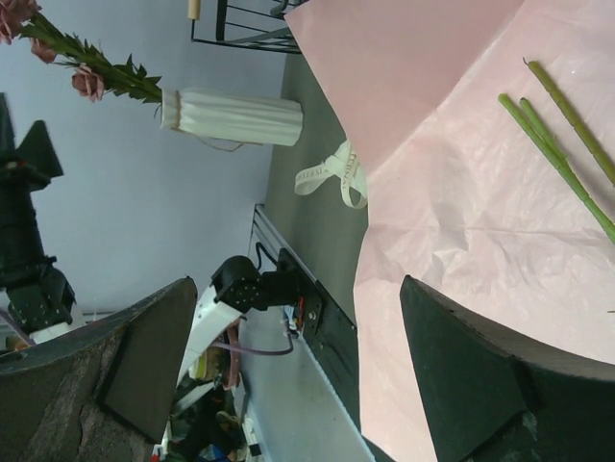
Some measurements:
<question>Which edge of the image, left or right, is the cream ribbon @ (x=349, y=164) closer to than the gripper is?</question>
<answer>right</answer>
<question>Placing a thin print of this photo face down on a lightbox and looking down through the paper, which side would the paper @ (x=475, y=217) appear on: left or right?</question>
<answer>left</answer>
